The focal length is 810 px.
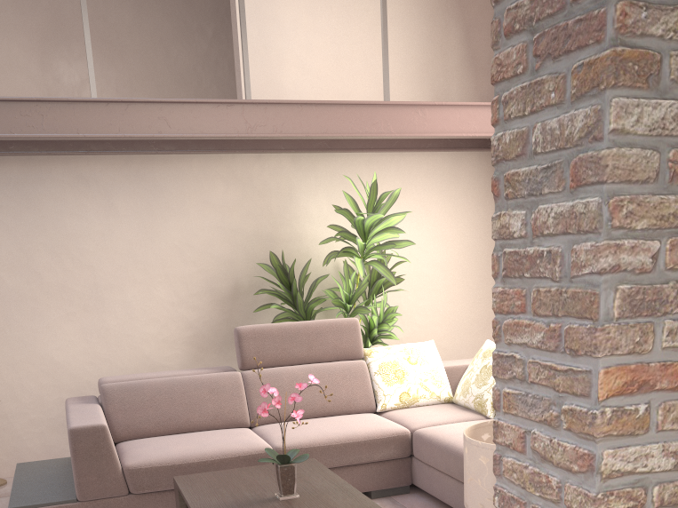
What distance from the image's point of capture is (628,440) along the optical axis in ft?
4.92

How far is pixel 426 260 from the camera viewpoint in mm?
6188

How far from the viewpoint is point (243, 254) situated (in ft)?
18.8

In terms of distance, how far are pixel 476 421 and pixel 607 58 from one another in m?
3.18

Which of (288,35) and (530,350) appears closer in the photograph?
(530,350)

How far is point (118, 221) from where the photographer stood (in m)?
5.48

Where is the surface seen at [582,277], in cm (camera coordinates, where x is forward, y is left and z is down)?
(153, -45, 4)

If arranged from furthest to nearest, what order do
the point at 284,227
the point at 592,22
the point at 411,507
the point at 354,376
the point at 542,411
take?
the point at 284,227 > the point at 354,376 > the point at 411,507 > the point at 542,411 > the point at 592,22

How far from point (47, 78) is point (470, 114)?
362 centimetres

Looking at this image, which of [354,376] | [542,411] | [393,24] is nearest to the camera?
[542,411]

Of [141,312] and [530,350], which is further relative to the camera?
[141,312]

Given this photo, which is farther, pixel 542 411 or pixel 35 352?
pixel 35 352

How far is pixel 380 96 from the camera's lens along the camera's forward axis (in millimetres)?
6191

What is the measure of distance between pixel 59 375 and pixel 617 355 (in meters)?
4.54

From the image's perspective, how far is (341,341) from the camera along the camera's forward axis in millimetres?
4972

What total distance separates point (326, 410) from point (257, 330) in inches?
24.8

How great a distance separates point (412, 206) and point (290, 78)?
1221 mm

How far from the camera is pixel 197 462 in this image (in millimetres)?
3953

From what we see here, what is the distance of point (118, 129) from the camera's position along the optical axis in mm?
4811

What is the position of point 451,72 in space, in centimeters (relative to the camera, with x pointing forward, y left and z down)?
(638, -83, -128)

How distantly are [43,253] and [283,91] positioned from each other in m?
1.97

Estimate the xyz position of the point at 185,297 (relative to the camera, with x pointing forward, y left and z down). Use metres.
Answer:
(5.60, 1.05, 0.30)

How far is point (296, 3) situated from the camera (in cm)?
601
